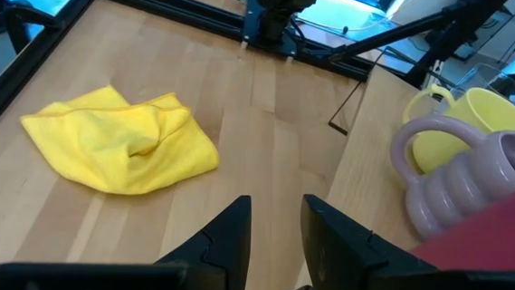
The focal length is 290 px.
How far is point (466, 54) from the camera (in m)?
3.072
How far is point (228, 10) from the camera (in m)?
0.701
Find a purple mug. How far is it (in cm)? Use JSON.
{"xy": [489, 170], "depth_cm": 22.6}
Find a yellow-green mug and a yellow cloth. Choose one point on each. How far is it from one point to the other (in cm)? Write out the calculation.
Yellow-green mug: pixel (503, 118), depth ≈ 32.4 cm
Yellow cloth: pixel (123, 148), depth ≈ 34.4 cm
Difference across the image ≈ 43.3 cm
Depth difference = 34.4 − 32.4 = 2.0 cm
Straight-line distance = √(difference across the image² + depth difference²) = √(43.3² + 2.0²) = 43.3 cm
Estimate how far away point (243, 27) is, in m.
0.647
